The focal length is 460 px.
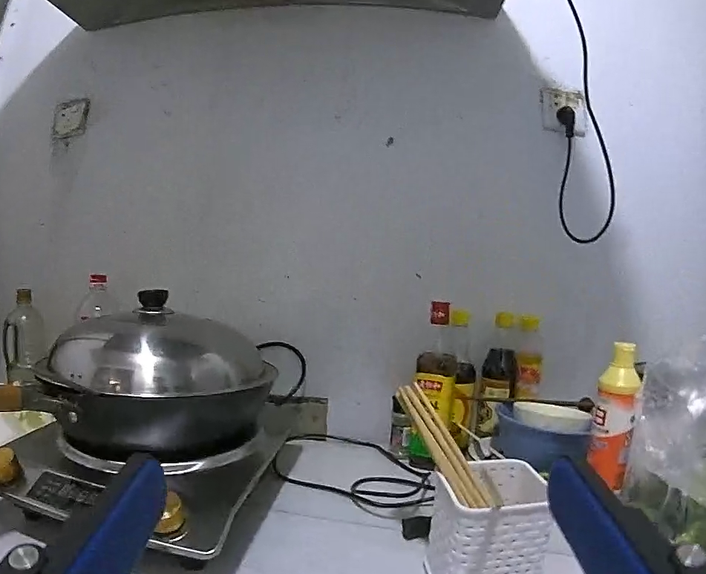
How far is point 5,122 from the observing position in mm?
842

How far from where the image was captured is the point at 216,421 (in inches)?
18.38

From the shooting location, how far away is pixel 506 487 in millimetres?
424

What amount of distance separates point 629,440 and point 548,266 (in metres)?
0.41

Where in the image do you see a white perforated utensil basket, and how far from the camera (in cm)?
[488,530], 33.3 cm

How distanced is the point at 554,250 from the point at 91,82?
1.03 m

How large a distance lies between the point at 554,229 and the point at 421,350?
0.34m

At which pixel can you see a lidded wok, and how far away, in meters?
(153, 387), 0.440 meters

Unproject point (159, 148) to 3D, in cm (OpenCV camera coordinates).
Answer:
(-38.0, -28.0, 82.1)

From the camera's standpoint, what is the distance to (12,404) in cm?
34.7

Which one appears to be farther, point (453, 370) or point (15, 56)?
point (15, 56)

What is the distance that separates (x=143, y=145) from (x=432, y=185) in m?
0.57

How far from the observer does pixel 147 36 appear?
81.7 cm

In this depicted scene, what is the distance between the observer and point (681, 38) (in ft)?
2.47

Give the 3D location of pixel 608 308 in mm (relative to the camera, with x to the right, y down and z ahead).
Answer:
(490, 33, 779)

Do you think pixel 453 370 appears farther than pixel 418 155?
No

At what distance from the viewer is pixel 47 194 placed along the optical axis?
0.84 m

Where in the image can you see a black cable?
[383, 488]

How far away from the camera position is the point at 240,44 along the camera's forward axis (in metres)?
0.81
